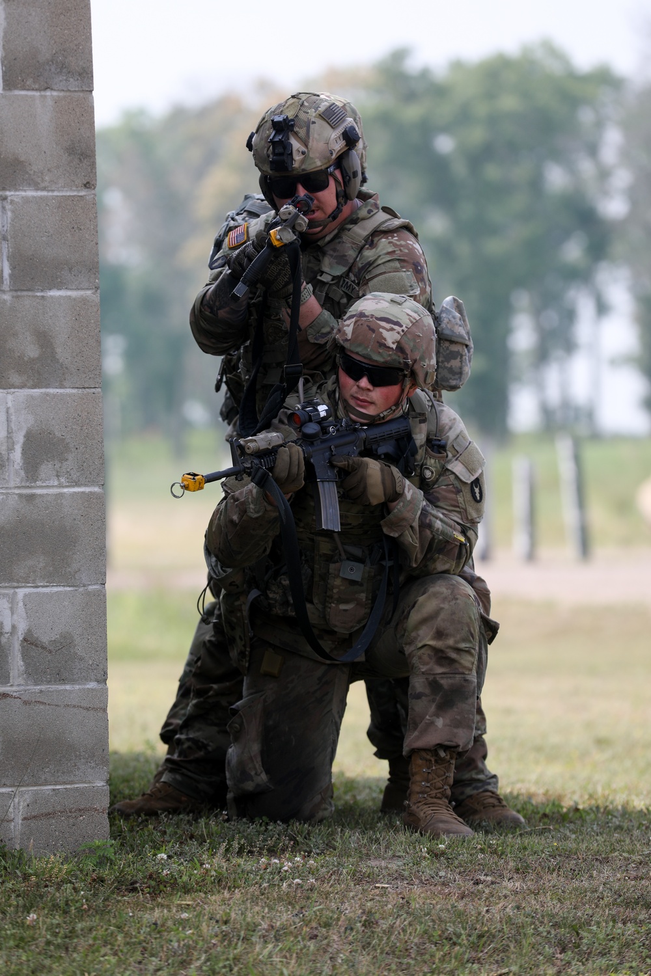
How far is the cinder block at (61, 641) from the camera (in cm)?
828.1
